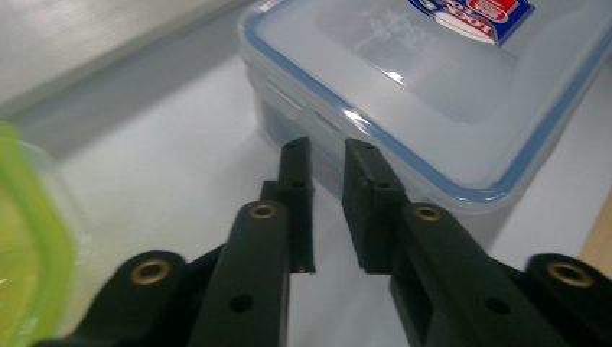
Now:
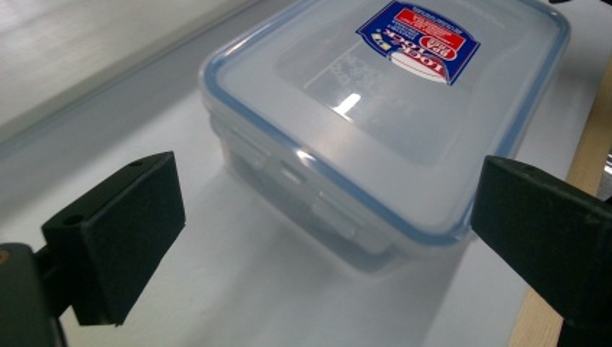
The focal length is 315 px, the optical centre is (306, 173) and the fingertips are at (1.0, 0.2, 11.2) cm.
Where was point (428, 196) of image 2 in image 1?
[467, 153]
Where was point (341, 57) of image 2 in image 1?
[382, 14]
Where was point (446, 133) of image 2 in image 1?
[491, 94]
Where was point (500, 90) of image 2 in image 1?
[554, 55]
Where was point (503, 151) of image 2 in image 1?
[552, 116]
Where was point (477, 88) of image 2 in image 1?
[527, 52]
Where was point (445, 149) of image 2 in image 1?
[488, 110]
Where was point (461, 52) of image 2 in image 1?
[512, 15]
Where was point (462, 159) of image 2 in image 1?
[506, 121]
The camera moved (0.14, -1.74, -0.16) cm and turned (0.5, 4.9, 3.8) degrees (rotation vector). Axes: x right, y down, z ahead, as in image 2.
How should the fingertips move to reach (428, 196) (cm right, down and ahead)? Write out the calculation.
Match in image 1: (467, 153)
Lens distortion: small
Without the rotation = (467, 153) rotated by (-0.5, -4.9, -3.8) degrees = (433, 147)
Parallax in y = 147 − 196 = -49 px
Pixels from centre = 147 − 173 = -26 px
Depth = (focal length × move down − pixels from centre × move ahead) / parallax = (315 × (-1.74) − (-26) × (-0.16)) / (-49) = (-548.1 − 4.16) / (-49) = -552.26 / (-49) = 11.3 cm
Right of the camera = (x − centre x) × depth / focal length = (428 − 306) × 11.3 / 315 = 4.4 cm
Down from the camera = (y − centre y) × depth / focal length = (196 − 173) × 11.3 / 315 = 0.8 cm
Offset = (right, down, depth) − fingertips = (4.4, 0.8, 11.3) − (1.0, 0.2, 11.2) = (3.4, 0.6, 0.1) cm
Would closing now pinch that exact spot? maybe
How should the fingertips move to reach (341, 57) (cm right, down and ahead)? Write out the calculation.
Match in image 1: (382, 14)
Lens distortion: small
Without the rotation = (382, 14) rotated by (-0.5, -4.9, -3.8) degrees = (343, 16)
Parallax in y = 16 − 57 = -41 px
Pixels from centre = 16 − 173 = -157 px
Depth = (focal length × move down − pixels from centre × move ahead) / parallax = (315 × (-1.74) − (-157) × (-0.16)) / (-41) = (-548.1 − 25.12) / (-41) = -573.22 / (-41) = 14.0 cm
Right of the camera = (x − centre x) × depth / focal length = (341 − 306) × 14.0 / 315 = 1.6 cm
Down from the camera = (y − centre y) × depth / focal length = (57 − 173) × 14.0 / 315 = -5.2 cm
Offset = (right, down, depth) − fingertips = (1.6, -5.2, 14.0) − (1.0, 0.2, 11.2) = (0.6, -5.4, 2.8) cm
Would closing now pinch that exact spot? no
